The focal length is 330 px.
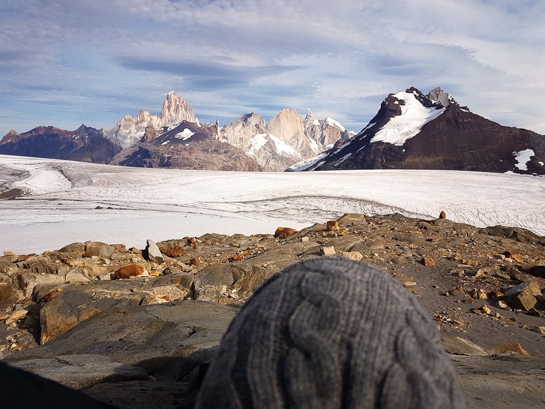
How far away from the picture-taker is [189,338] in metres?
4.23

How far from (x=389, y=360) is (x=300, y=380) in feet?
1.29

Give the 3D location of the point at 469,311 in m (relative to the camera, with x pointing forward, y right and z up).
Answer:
(6.86, 4.03, -2.20)

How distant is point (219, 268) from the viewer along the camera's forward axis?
7.86 meters

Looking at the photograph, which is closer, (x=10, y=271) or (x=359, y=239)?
(x=10, y=271)

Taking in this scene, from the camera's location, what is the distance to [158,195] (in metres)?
26.5

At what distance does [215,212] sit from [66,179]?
18.5 meters

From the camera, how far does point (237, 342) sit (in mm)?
1562

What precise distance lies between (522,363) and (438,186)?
2719cm

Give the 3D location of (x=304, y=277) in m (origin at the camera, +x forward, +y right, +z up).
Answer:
(1.68, 0.16, -0.37)

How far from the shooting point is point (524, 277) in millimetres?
8117

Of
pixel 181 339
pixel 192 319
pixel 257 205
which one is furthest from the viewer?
pixel 257 205

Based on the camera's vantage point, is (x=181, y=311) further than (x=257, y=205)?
No

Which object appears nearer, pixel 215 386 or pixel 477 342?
pixel 215 386

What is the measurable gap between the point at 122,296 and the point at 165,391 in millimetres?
4272

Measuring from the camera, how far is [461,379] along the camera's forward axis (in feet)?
10.5

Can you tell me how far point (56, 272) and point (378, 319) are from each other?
8865 mm

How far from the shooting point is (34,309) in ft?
21.8

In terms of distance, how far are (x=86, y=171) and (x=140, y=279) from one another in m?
30.9

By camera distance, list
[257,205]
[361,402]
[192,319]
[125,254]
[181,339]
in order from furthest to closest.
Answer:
[257,205] → [125,254] → [192,319] → [181,339] → [361,402]

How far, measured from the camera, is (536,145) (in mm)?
75938

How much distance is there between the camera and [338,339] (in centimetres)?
148

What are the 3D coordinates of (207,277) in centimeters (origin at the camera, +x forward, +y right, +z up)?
(758, -147, -166)
